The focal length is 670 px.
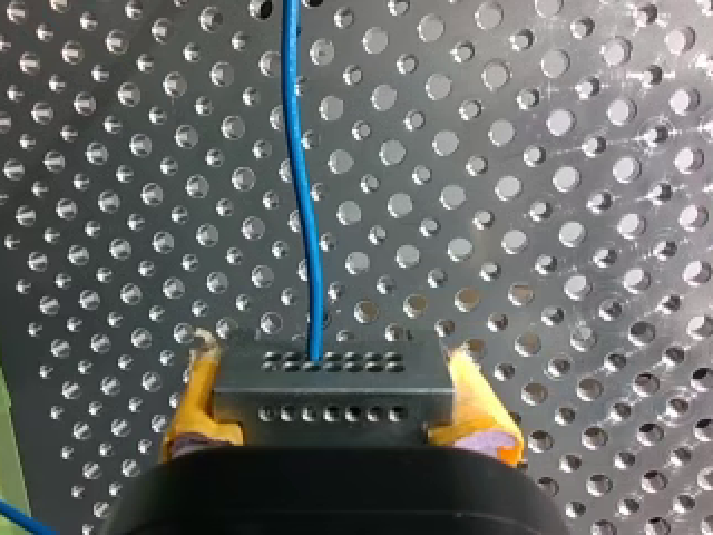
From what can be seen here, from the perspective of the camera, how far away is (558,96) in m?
0.24

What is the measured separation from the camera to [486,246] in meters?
0.26

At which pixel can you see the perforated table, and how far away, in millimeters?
(624, 224), 247 millimeters

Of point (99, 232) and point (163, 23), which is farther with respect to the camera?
point (99, 232)

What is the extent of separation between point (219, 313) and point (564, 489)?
15.7 centimetres

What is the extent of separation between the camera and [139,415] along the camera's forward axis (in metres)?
0.30

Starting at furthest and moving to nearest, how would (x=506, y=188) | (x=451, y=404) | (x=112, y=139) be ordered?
(x=112, y=139) → (x=506, y=188) → (x=451, y=404)

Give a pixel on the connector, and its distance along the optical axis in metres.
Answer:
(333,382), 0.115 metres

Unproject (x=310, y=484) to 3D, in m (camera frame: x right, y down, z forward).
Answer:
(-0.005, 0.026, 0.079)

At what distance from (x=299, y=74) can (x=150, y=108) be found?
6.3 centimetres

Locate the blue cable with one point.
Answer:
(304, 201)

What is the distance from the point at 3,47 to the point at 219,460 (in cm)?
25.4

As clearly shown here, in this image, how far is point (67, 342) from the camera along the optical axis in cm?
29.4

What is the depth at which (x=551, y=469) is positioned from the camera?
0.886 feet

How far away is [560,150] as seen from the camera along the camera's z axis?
246 mm

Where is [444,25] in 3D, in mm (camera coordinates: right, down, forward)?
(31, -86, 243)

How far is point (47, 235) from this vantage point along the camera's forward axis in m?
0.28

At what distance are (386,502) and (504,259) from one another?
0.620 ft

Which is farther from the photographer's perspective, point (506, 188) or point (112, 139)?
point (112, 139)

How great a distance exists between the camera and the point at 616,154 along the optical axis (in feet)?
0.80
